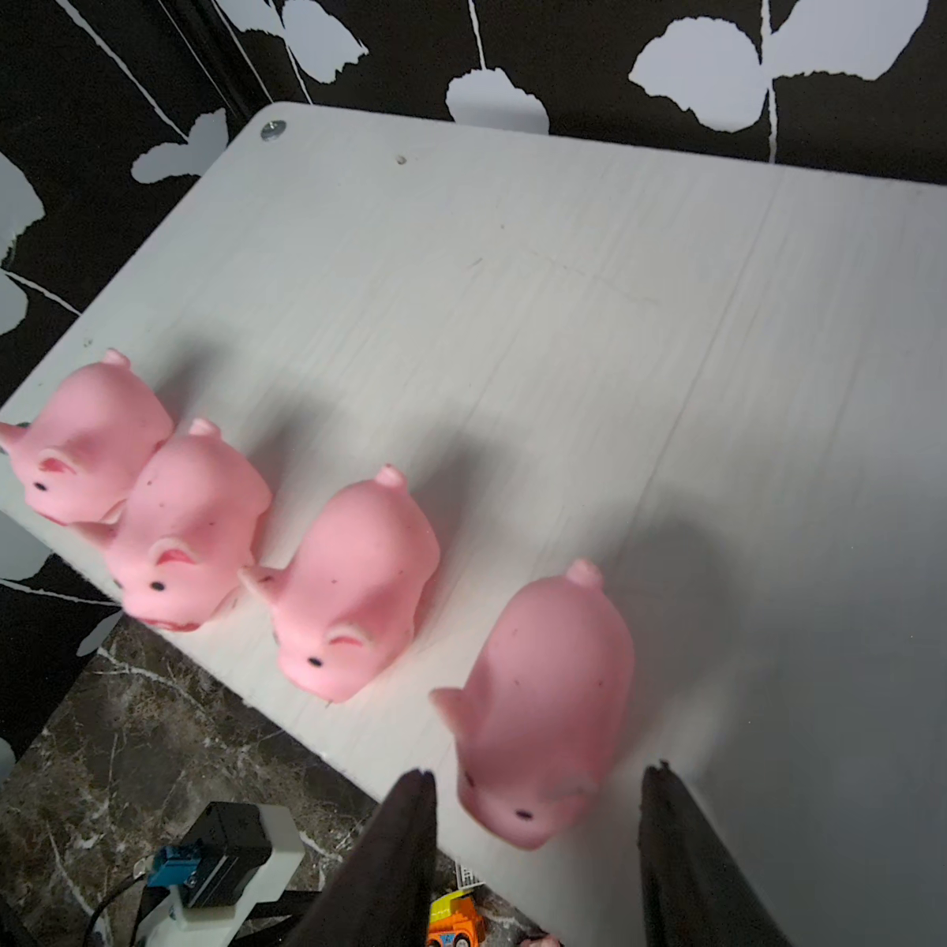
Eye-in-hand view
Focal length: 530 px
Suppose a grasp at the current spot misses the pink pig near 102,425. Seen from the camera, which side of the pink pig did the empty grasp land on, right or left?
right

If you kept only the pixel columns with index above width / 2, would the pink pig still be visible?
no

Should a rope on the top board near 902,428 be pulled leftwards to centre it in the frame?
yes

